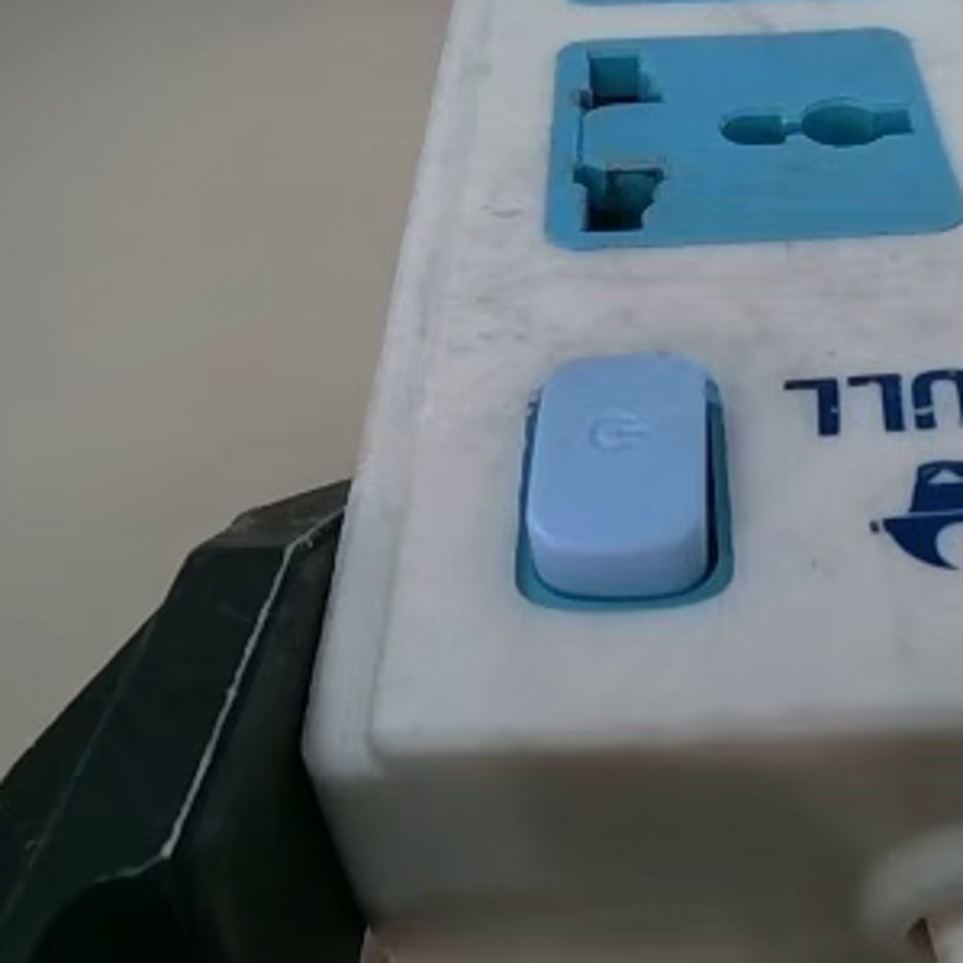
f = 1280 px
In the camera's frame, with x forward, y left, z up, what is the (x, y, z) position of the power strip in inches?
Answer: [2.8, -0.3, -0.4]
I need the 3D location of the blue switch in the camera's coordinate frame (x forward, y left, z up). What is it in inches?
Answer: [3.0, 0.1, -0.1]
